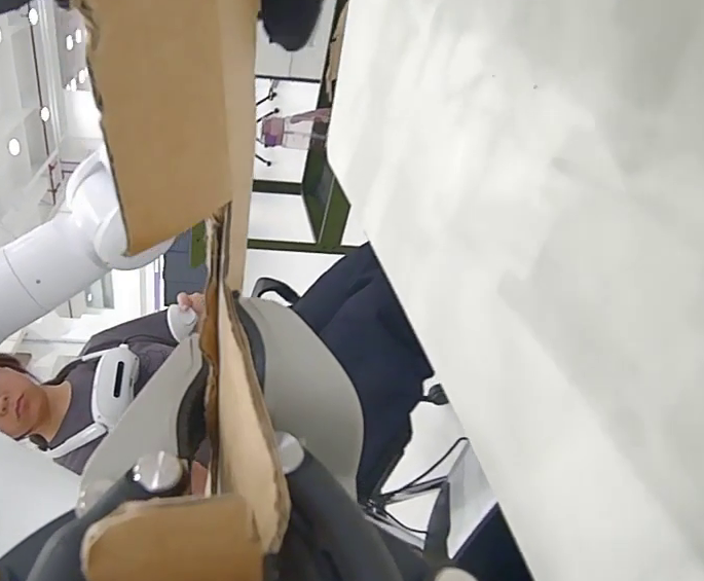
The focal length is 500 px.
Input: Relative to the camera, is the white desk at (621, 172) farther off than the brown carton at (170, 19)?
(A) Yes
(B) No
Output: A
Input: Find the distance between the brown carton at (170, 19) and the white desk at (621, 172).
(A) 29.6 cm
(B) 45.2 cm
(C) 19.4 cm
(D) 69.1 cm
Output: C
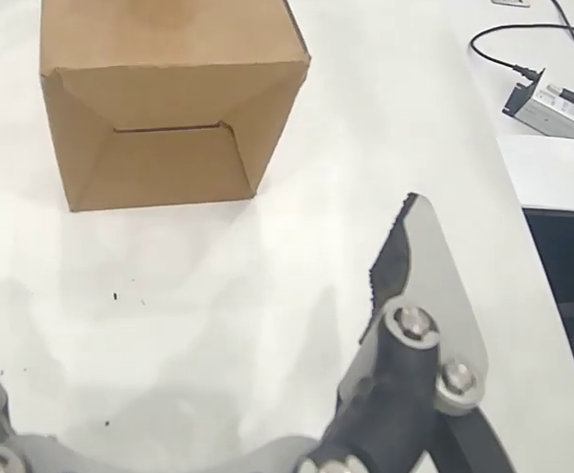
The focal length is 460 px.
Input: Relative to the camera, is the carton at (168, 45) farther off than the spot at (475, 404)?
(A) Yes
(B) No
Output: A
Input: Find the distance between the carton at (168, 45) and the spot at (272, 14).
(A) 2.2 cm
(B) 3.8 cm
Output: B
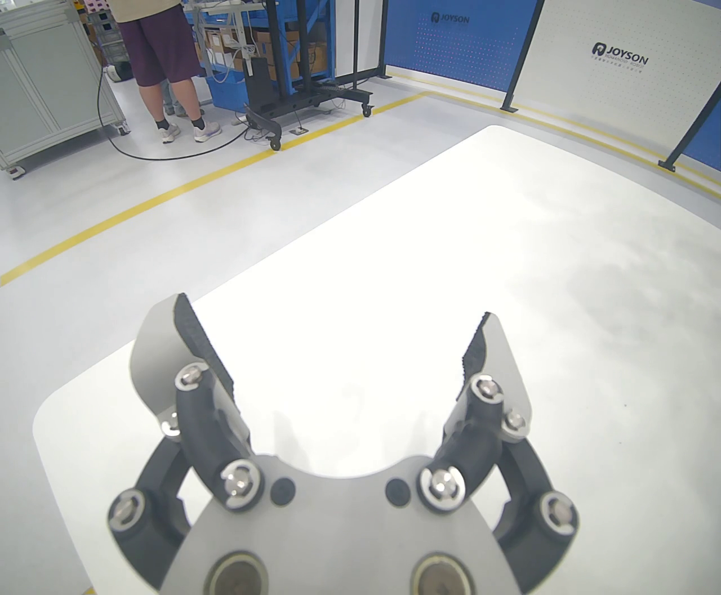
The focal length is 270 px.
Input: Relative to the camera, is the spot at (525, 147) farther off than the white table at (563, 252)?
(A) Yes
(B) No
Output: A
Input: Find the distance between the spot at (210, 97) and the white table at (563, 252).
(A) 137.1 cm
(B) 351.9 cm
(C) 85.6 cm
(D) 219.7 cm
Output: B
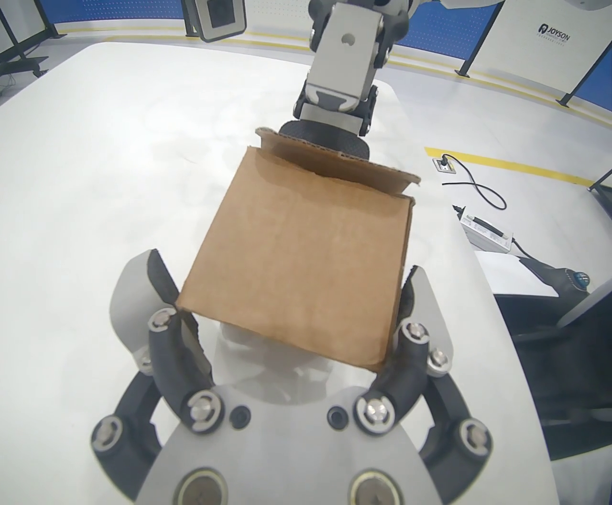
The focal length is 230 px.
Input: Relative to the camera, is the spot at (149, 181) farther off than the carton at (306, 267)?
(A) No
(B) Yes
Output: B
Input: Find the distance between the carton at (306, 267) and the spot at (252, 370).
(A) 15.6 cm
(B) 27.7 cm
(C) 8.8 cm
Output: C
